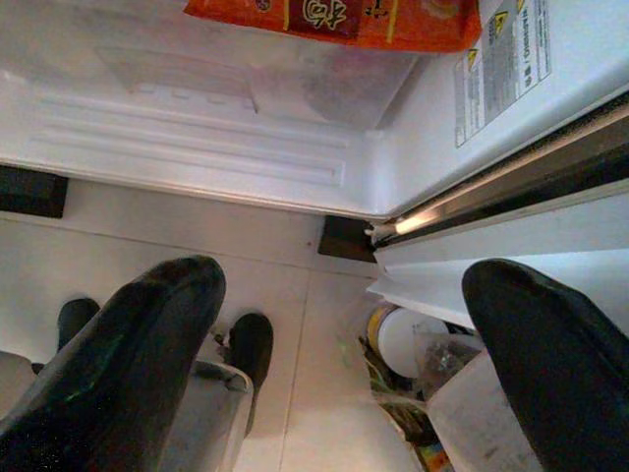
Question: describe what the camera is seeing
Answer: A wrist view down past two dark gripper fingers at an open fridge, with a packet inside, items in the door shelf, and someone's dark shoes on the light tiled floor.

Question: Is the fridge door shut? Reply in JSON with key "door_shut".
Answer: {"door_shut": false}

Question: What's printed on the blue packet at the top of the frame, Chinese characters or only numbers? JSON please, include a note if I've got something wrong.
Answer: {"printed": "Chinese characters", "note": "the packet is red-orange, not blue"}

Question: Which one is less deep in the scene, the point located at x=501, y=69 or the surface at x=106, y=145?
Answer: The point located at x=501, y=69.

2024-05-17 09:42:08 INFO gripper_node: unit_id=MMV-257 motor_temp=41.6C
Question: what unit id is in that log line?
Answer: MMV-257

